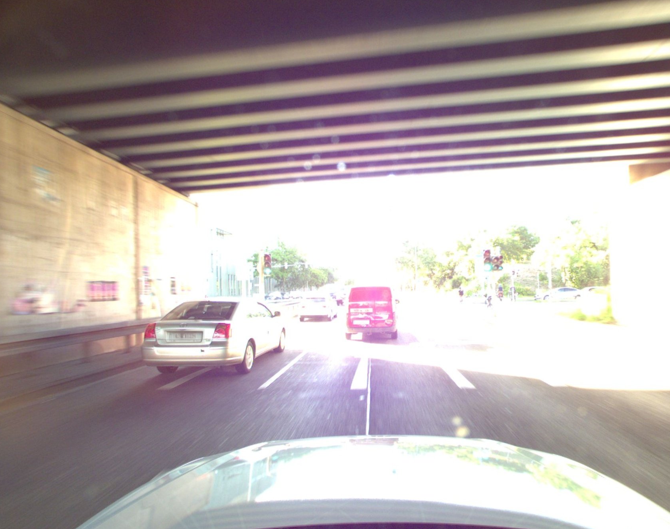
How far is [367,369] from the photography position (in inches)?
297

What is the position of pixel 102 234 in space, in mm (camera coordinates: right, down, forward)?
(-5452, -674, 9850)

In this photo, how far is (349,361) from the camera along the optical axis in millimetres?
8421

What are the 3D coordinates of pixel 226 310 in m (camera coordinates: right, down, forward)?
(-1.92, 0.86, 7.23)

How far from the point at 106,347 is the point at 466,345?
9.07 meters

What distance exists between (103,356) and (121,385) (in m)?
2.98

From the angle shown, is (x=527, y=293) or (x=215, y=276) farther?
(x=215, y=276)

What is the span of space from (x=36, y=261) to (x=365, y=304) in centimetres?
782

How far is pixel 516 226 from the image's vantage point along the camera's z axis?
245 ft

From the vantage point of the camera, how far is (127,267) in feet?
35.0

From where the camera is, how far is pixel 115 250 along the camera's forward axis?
10.3 metres

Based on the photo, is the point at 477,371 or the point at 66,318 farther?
the point at 66,318

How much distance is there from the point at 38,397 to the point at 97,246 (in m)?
4.42

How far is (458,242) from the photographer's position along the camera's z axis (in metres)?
76.6

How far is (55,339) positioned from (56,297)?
146cm

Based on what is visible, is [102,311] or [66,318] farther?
[102,311]

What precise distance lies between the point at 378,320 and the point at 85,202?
7.96 metres

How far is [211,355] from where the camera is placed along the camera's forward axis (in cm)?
646

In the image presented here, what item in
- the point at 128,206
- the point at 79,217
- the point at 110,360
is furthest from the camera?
the point at 128,206

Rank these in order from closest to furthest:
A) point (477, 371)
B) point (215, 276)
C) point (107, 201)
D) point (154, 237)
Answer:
point (477, 371), point (107, 201), point (154, 237), point (215, 276)

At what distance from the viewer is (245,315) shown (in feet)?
27.5

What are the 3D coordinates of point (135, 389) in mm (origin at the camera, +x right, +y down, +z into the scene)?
(-3199, 2027, 6513)

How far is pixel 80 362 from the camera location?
27.1ft
